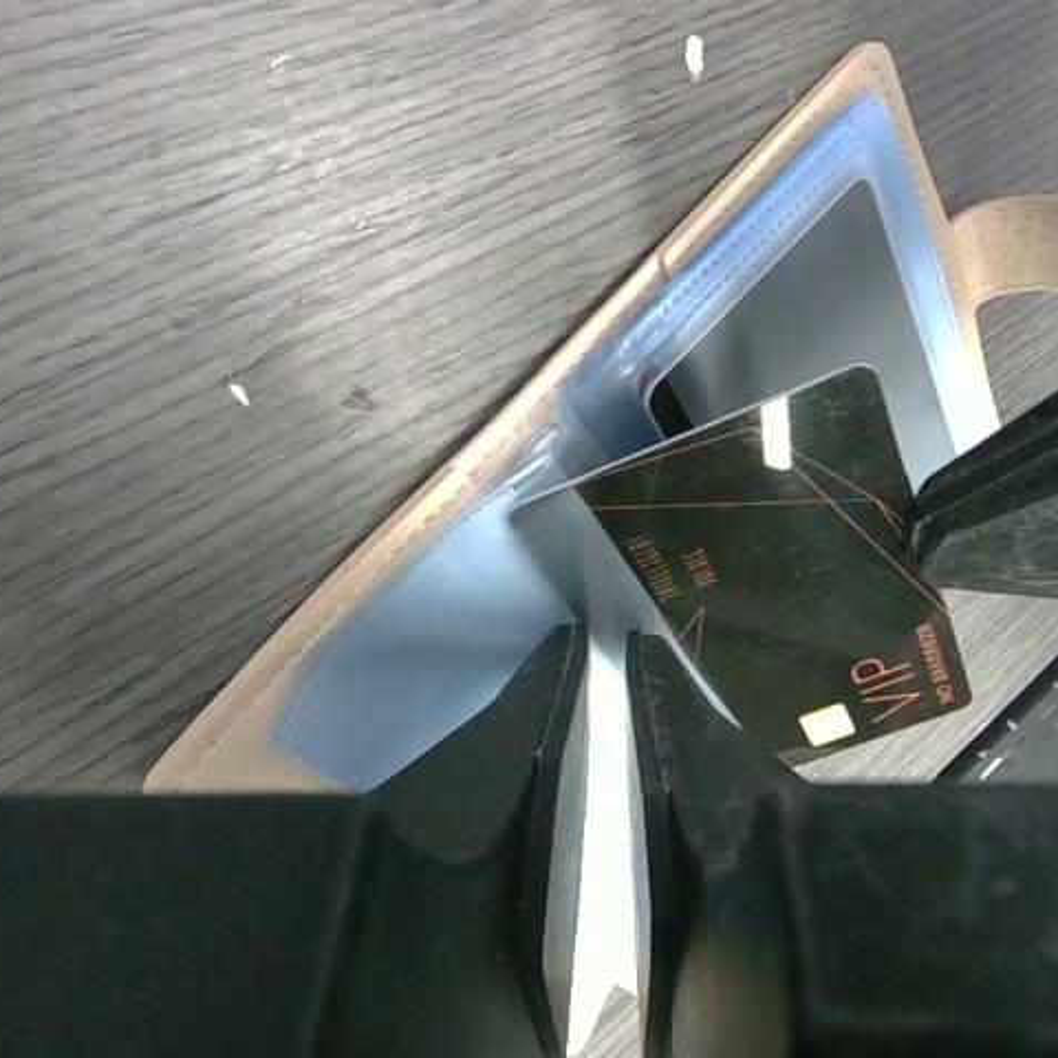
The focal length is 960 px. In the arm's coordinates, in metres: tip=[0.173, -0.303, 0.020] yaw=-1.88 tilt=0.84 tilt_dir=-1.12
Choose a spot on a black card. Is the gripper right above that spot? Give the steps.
Black card: pixel (752, 516)
Where the gripper would land: (568, 632)
Offset right in the picture ≈ 0.015 m
Offset up in the picture ≈ 0.024 m
Picture right, in the arm's axes = (cos(yaw), sin(yaw)) = (cos(-1.88), sin(-1.88)) = (-0.304, -0.953)
Picture up, in the arm's axes = (-sin(yaw), cos(yaw)) = (0.953, -0.304)
Move = offset right × picture right + offset up × picture up = 0.015 × (-0.304, -0.953) + 0.024 × (0.953, -0.304) = (0.018, -0.022) m
Goal = tip + move = (0.173, -0.303) + (0.018, -0.022) = (0.191, -0.325) m
Length of the move = √(0.018² + (-0.022)²) = 0.028 m
Lined up (within 0.02 m)? 0.028 ≥ 0.02, so no
